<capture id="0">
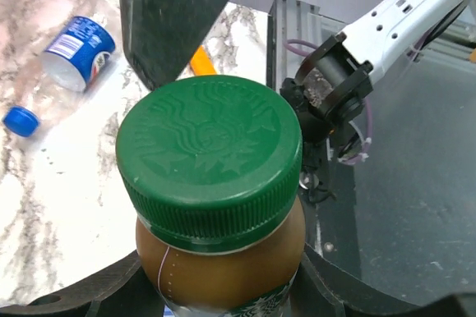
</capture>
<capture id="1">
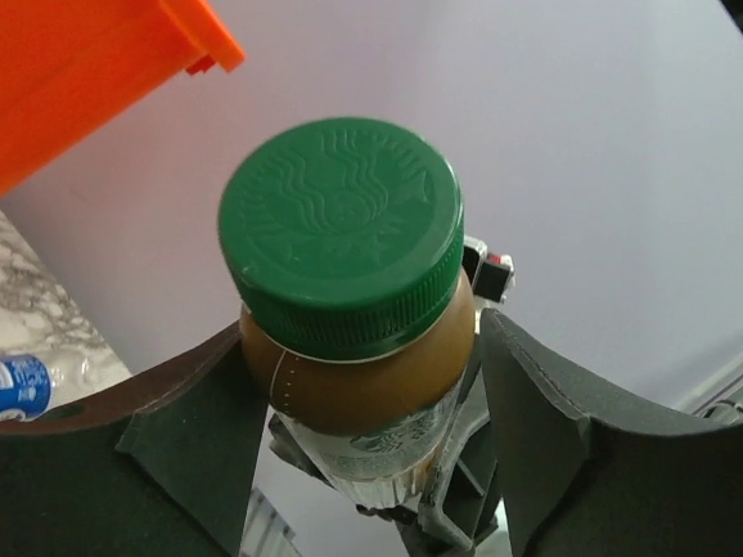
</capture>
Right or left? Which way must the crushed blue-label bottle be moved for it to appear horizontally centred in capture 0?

right

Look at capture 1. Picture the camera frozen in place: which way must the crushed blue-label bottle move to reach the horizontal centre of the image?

right

